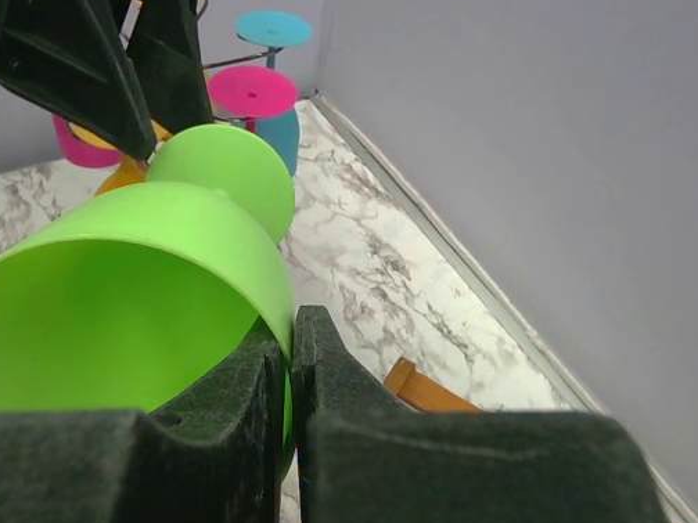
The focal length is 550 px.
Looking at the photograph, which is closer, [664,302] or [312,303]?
[664,302]

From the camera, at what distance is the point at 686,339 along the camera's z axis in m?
0.574

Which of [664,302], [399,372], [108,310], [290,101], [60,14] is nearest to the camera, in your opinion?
[108,310]

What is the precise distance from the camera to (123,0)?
274 mm

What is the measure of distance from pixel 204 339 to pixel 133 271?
34 millimetres

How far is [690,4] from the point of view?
0.467m

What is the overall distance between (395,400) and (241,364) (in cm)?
3.1

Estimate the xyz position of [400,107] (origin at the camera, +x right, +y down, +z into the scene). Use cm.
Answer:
(8.1, -24.4, 85.9)

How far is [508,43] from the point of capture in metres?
0.640

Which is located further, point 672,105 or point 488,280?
point 488,280

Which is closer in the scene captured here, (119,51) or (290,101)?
(119,51)

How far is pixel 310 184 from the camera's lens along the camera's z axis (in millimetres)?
872

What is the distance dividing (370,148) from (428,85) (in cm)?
19.3

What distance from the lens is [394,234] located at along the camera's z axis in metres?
0.831

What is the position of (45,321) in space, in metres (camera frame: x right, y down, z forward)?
(-0.087, 0.017, 0.151)

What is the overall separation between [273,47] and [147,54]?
24.6 cm

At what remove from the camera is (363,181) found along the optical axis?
0.895 m

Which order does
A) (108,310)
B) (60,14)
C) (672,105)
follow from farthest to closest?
1. (672,105)
2. (60,14)
3. (108,310)

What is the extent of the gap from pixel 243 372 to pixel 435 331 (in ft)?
2.137

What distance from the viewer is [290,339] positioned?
0.393 ft

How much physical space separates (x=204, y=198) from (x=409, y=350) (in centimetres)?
57.9

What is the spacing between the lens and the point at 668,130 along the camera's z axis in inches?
20.43

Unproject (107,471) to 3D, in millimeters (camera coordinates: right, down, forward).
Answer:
(-14, 12, 32)
